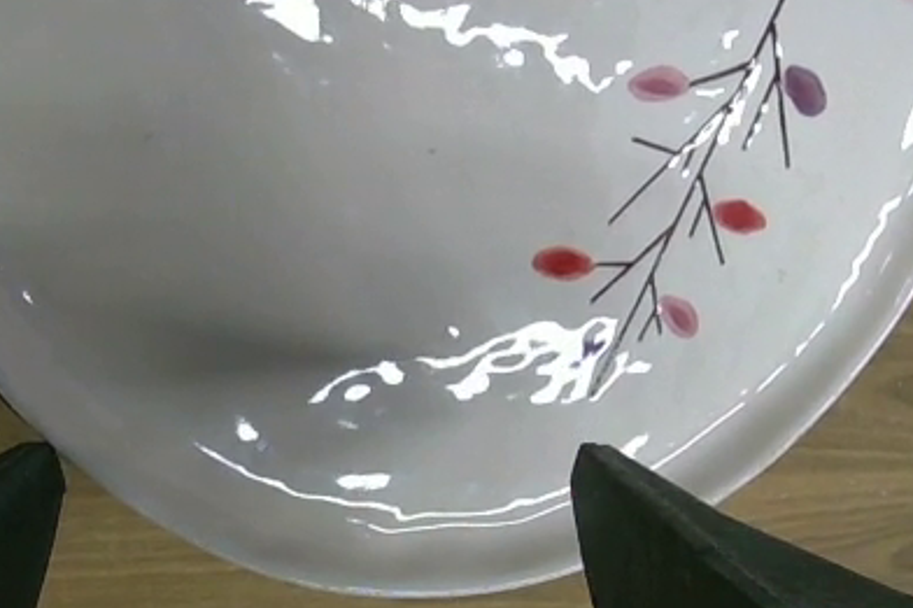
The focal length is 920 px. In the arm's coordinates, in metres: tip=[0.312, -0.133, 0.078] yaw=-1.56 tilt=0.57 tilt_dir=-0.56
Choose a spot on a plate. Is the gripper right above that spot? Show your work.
Plate: pixel (355, 150)
Going straight down, the gripper lands at: (288, 421)
Error right in the image ≈ 0.014 m
Error up in the image ≈ 0.047 m
Image right, in the arm's axes = (cos(yaw), sin(yaw)) = (cos(-1.56), sin(-1.56)) = (0.011, -1.000)
Image up, in the arm's axes = (-sin(yaw), cos(yaw)) = (1.000, 0.011)
Move = error right × image right + error up × image up = 0.014 × (0.011, -1.000) + 0.047 × (1.000, 0.011) = (0.047, -0.013) m
New position = tip + move = (0.312, -0.133) + (0.047, -0.013) = (0.359, -0.146) m
Distance to move = √(0.047² + (-0.013)²) = 0.049 m
Lined up (within 0.02 m)? 0.049 ≥ 0.02, so no
